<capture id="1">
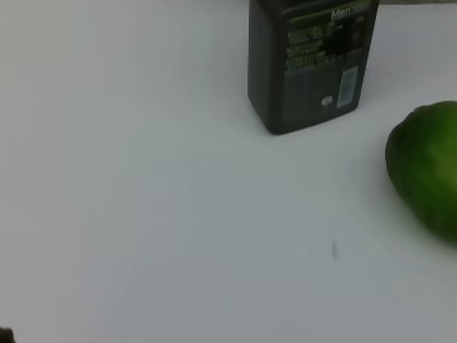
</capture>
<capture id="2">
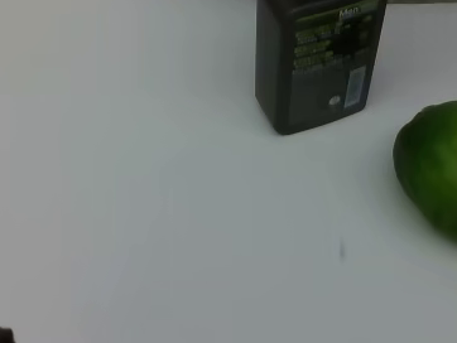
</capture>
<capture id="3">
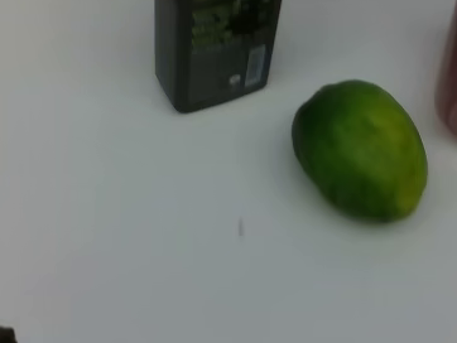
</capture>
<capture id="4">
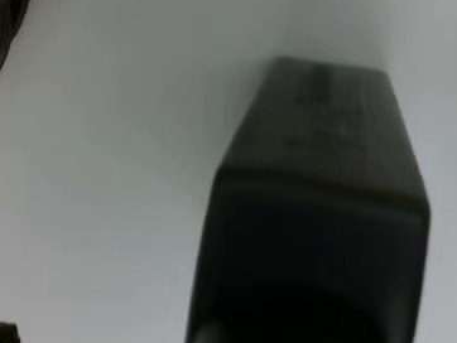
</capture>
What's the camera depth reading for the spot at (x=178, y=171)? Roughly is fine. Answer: 17 cm
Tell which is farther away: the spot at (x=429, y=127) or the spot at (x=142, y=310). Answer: The spot at (x=142, y=310)
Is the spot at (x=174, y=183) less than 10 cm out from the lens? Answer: No
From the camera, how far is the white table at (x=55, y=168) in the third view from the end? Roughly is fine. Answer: 39 cm
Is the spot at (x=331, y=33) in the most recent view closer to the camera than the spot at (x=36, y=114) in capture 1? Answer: Yes
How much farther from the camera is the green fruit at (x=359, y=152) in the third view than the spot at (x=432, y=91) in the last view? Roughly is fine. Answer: 17 cm
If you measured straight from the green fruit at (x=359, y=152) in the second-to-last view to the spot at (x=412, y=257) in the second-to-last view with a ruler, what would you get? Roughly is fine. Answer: 6 cm
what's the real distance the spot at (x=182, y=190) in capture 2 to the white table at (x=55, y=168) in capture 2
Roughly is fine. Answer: 7 cm
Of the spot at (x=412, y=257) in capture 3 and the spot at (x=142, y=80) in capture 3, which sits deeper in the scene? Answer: The spot at (x=142, y=80) in capture 3
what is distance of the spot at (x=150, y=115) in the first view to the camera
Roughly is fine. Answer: 41 cm
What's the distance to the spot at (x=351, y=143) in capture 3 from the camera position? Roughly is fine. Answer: 33 cm
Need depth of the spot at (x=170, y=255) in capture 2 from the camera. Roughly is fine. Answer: 36 cm
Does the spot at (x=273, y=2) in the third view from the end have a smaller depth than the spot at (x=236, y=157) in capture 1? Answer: Yes
